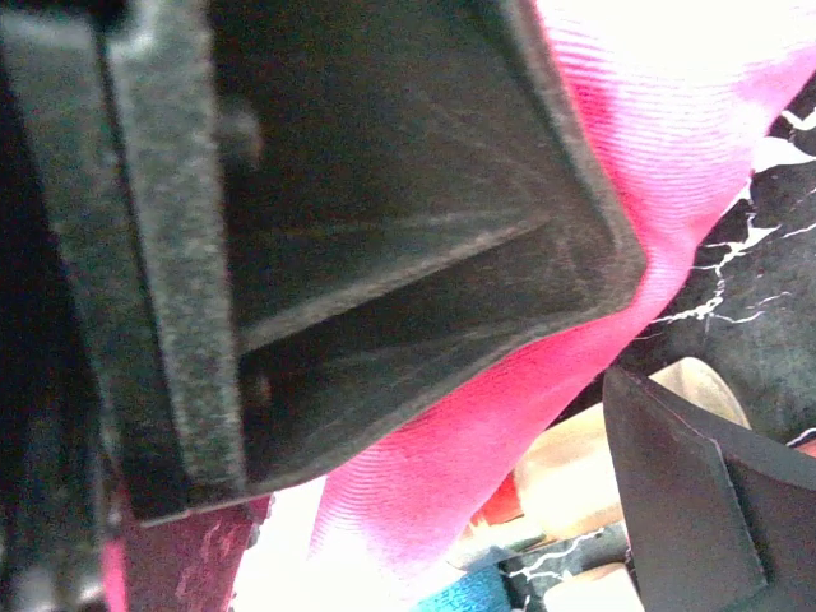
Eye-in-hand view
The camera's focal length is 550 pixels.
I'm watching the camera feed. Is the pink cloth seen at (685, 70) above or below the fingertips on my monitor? above
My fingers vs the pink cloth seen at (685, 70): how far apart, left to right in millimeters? right: 34 mm
